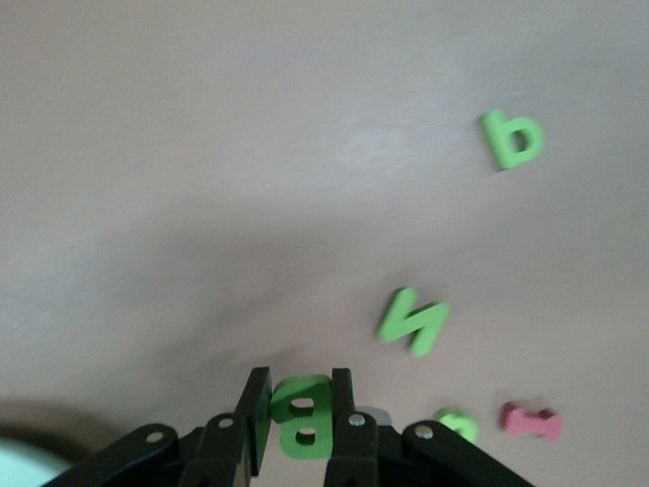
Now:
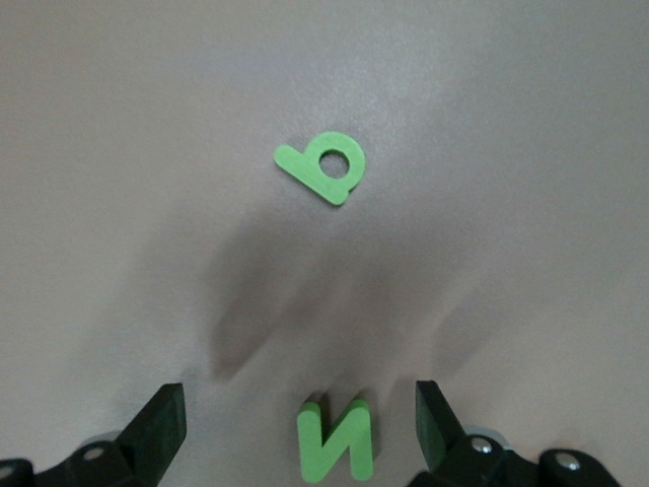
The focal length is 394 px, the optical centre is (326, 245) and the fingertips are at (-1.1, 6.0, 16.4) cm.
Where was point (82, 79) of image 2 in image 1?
out of view
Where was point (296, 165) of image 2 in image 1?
[494, 129]
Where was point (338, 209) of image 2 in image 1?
[498, 172]
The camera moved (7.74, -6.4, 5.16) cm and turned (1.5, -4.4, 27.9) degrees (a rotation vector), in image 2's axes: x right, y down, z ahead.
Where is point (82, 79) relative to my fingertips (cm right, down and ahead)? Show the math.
Match in image 1: out of view, so can't triangulate
Estimated depth: about 15.2 cm
Right of the camera: about -9.6 cm
Down from the camera: about -6.5 cm
Offset = (right, down, depth) - fingertips = (-9.6, -6.5, 15.2) - (-1.1, 6.0, 16.4) = (-8.5, -12.5, -1.2) cm
Between the fingers? no
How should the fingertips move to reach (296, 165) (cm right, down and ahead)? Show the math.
Match in image 1: (494, 129)
Lens distortion: small
Without the rotation = (494, 129) rotated by (-1.5, 4.4, -27.9) degrees = (454, 63)
Shift in x = 454 - 296 = 158 px
Pixels from centre = 454 - 326 = 128 px
Depth = (focal length * move right - pixels from centre * move ahead) / shift = (394 * 7.74 - 128 * 5.16) / 158 = (3049.56 - 660.48) / 158 = 2389.08 / 158 = 15.1 cm
Right of the camera = (x - centre x) * depth / focal length = (296 - 326) * 15.1 / 394 = -1.1 cm
Down from the camera = (y - centre y) * depth / focal length = (165 - 245) * 15.1 / 394 = -3.1 cm
Offset = (right, down, depth) - fingertips = (-1.1, -3.1, 15.1) - (-1.1, 6.0, 16.4) = (0.0, -9.1, -1.3) cm
Between the fingers? no
